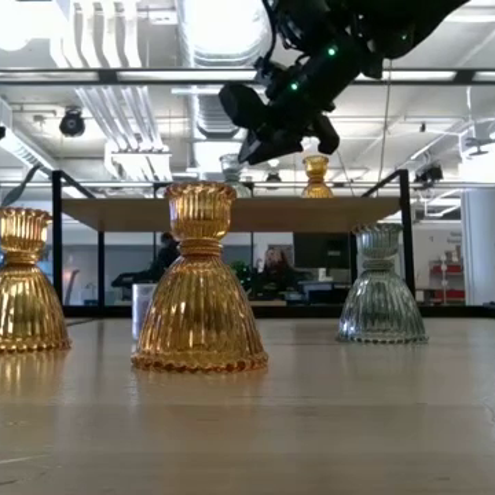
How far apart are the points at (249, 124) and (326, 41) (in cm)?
12.3
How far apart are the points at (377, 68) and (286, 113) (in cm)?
11.2
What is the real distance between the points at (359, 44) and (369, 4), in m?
0.04
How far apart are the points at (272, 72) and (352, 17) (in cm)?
11.0
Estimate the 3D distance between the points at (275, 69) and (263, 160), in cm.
12.1
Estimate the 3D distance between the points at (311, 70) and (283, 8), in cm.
8.6
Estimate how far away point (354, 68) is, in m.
0.50
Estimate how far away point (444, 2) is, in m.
0.47
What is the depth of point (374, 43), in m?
0.51
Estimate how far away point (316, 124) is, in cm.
61.6
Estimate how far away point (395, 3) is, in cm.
46.5
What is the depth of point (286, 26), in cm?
54.2
